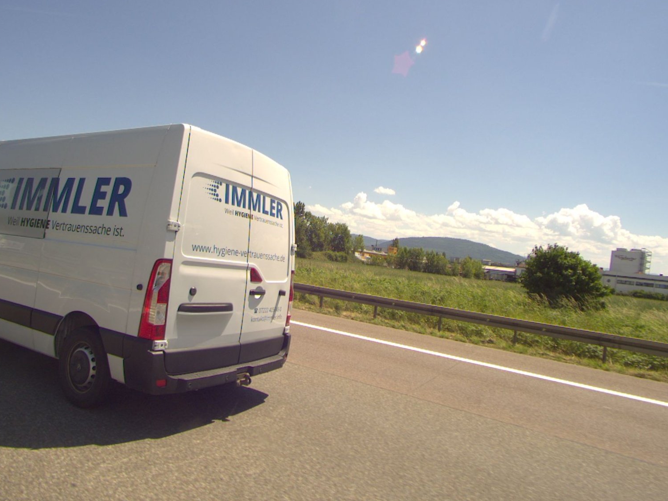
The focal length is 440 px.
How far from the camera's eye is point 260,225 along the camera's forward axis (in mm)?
2930

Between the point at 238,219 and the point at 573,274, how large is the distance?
16150 millimetres

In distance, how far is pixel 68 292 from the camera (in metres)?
3.68

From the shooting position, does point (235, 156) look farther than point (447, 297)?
No

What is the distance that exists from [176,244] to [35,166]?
2.35 m

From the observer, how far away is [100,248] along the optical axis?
3.55m

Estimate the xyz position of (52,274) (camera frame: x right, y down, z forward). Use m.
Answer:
(-2.57, 0.21, 3.81)

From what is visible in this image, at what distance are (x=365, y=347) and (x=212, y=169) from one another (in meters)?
6.40

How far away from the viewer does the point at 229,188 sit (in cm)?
308

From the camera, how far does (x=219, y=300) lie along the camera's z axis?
292cm

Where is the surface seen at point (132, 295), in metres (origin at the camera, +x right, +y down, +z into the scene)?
(-1.58, 0.34, 3.32)

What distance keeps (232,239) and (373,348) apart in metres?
6.40

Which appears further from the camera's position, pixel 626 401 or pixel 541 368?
pixel 541 368

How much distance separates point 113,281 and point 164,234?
64cm

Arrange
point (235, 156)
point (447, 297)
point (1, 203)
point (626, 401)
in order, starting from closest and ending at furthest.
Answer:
point (235, 156) < point (1, 203) < point (626, 401) < point (447, 297)

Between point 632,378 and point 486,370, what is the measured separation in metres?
3.95

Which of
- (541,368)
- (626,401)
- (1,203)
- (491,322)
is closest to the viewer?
(1,203)

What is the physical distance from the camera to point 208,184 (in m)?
3.15

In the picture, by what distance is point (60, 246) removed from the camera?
3801 mm

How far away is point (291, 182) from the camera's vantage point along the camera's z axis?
3.22m

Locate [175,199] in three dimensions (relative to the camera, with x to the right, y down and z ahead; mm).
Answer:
(-1225, -378, 3289)

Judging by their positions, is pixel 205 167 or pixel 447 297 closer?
pixel 205 167

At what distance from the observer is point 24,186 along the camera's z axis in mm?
4183
